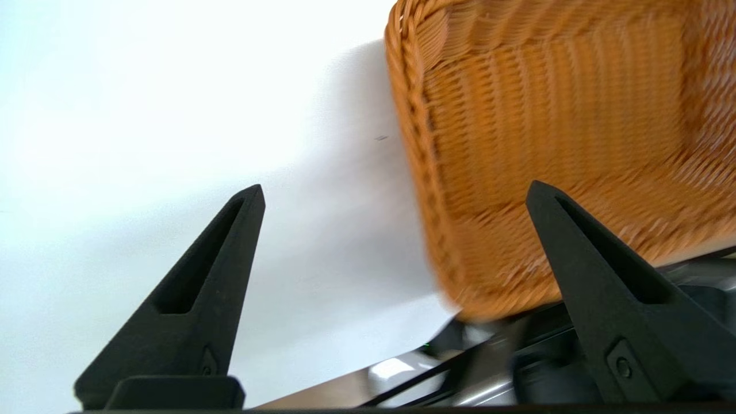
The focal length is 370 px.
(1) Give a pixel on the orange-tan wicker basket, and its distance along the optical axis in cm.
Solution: column 552, row 144, 29.3 cm
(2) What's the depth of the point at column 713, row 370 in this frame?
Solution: approximately 6.4 cm
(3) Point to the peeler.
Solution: not in this picture
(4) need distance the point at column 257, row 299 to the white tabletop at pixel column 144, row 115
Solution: approximately 15.7 cm
